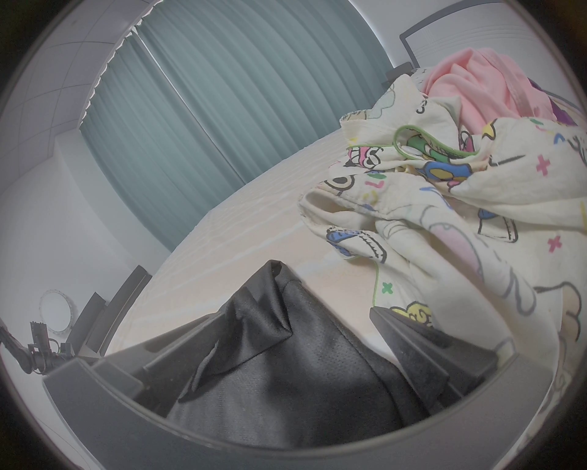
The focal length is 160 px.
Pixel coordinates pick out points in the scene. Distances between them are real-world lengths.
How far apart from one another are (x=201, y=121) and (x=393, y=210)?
172.3cm

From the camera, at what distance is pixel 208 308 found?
6.82 inches

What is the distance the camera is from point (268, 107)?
3.589 feet

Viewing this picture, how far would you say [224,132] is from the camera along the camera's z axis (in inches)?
47.45

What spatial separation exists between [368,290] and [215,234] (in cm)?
44.1

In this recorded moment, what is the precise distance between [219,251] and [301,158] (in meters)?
0.505

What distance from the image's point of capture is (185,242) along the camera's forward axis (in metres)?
0.747

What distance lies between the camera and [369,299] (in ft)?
0.291

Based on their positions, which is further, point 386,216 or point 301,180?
point 301,180

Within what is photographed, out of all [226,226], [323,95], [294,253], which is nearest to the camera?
[294,253]

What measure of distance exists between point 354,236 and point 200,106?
1.741m

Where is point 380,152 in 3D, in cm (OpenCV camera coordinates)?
(6.9, -6.5, 10.6)

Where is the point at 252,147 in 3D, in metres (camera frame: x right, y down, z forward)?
(-0.367, -0.783, 1.291)

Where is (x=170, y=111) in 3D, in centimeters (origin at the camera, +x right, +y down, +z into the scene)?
(-119.8, -119.9, 103.9)

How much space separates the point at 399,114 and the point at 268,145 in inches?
55.64

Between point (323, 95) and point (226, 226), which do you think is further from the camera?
point (323, 95)

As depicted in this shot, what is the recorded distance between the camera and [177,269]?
41.8 cm

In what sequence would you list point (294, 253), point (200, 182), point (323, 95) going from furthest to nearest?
point (200, 182) > point (323, 95) > point (294, 253)

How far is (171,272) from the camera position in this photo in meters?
0.447

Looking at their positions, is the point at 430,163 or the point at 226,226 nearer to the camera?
the point at 430,163

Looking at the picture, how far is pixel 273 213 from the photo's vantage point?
0.950 feet

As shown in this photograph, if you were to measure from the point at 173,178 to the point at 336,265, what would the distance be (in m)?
2.036

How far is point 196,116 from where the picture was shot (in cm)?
109.3
